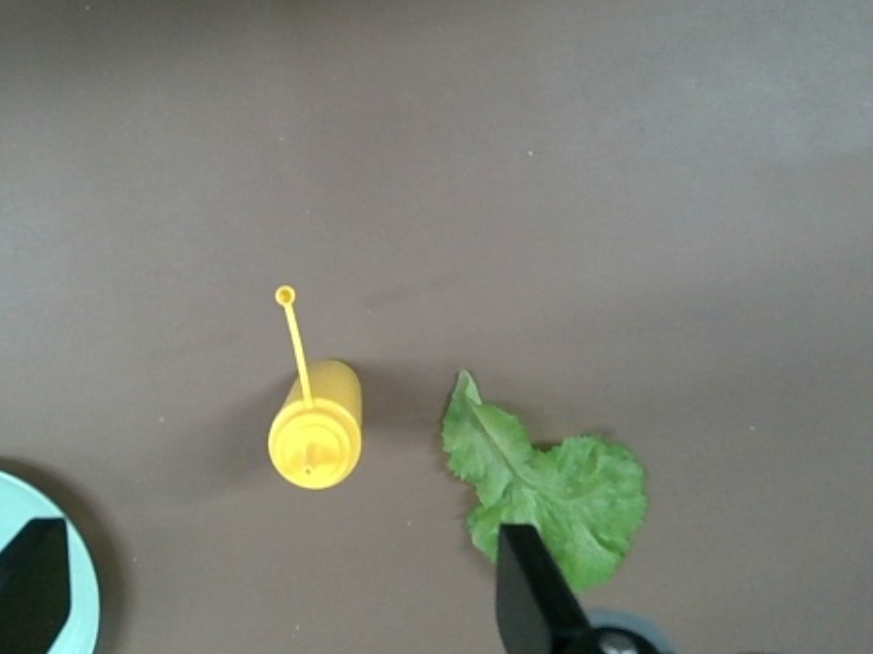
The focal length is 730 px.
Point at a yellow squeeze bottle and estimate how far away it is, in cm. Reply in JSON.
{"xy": [318, 422], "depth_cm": 36.2}
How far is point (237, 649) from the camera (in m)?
0.519
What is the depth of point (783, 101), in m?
0.494
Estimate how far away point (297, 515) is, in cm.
51.5
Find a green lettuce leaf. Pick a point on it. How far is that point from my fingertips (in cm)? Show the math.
Where the fingertips would meet: at (289, 539), depth: about 16.4 cm
Green lettuce leaf: at (579, 488), depth: about 49.5 cm
Ahead = object depth - fingertip depth = 49.5 - 16.4 = 33.1 cm
Right of the fingertips: about 17.5 cm
Down from the fingertips: about 8.6 cm
Total distance = sqrt(ahead^2 + right^2 + down^2) = sqrt(33.1^2 + 17.5^2 + 8.6^2) = 38.4 cm
